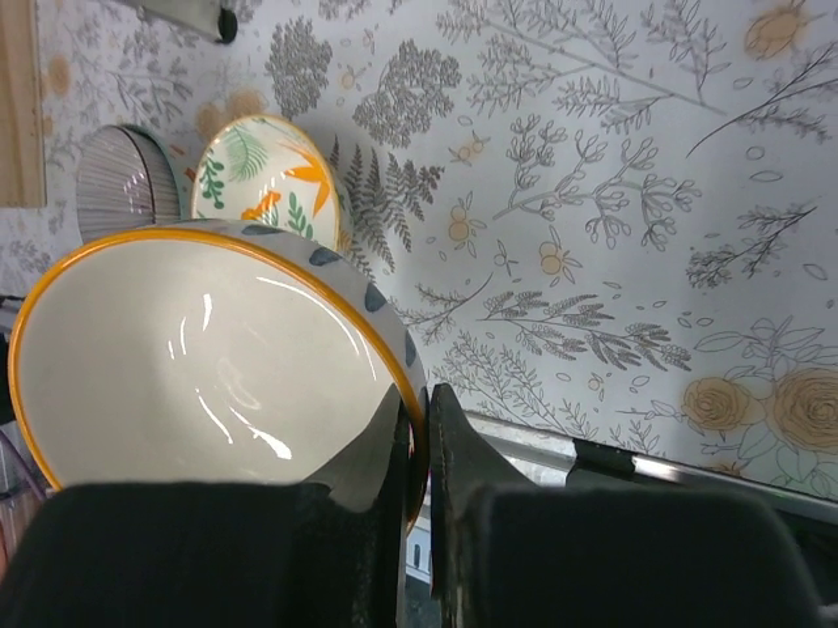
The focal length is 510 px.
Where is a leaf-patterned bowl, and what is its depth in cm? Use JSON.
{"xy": [193, 349], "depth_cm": 16.3}
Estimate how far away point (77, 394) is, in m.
0.14
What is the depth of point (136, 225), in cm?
40.3
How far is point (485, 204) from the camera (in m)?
0.29
